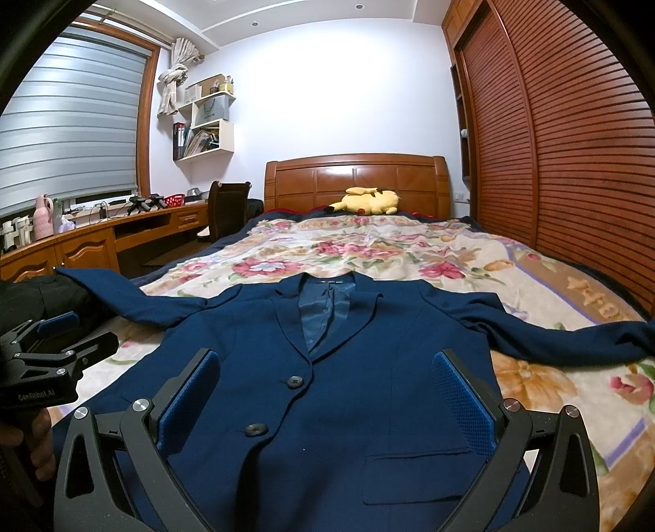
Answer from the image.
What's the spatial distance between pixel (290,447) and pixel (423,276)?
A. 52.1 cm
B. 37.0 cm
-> A
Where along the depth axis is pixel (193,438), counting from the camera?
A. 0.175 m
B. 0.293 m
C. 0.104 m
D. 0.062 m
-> A
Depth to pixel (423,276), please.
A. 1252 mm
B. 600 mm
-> B
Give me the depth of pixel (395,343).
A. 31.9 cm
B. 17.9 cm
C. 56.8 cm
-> A
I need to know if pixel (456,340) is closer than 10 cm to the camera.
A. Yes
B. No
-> B
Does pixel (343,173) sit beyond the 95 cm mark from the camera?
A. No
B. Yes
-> B
